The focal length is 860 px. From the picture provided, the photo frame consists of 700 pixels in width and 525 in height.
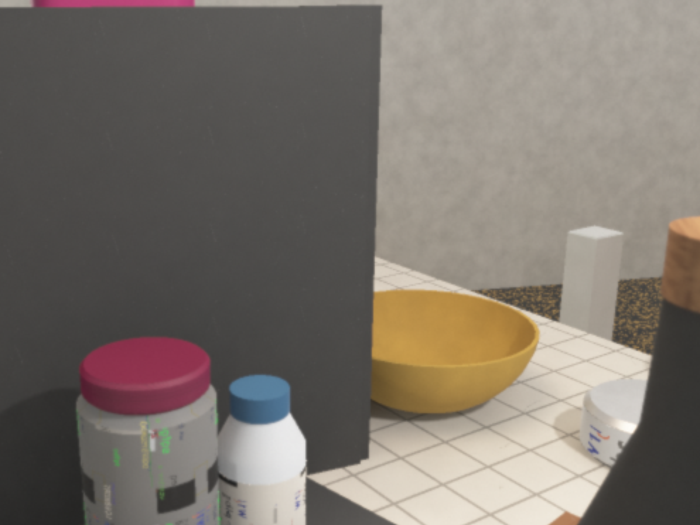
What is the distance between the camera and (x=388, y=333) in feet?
2.355

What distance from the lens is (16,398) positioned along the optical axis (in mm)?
441

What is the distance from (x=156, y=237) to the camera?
45.4cm

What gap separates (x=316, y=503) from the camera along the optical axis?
510 mm

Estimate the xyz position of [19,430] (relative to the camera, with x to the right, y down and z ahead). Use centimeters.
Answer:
(-17.8, 9.1, 44.6)

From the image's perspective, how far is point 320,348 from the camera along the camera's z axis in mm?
521

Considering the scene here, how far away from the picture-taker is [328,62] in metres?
0.475

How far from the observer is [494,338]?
0.695 m

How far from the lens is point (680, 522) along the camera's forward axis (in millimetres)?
214

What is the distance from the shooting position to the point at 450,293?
2.369 feet

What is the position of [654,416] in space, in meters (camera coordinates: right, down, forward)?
(0.076, 0.039, 0.222)
